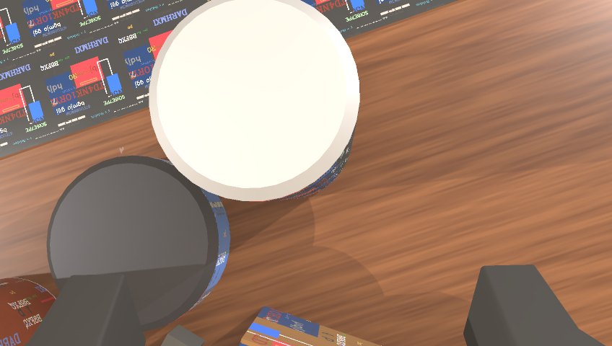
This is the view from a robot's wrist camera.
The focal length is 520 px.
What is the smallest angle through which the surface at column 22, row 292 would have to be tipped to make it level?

90°

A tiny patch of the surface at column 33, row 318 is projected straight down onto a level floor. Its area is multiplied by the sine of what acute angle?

0°

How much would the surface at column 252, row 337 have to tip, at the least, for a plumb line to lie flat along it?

0°

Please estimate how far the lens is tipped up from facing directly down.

5°

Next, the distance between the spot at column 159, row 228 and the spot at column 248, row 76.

12 centimetres

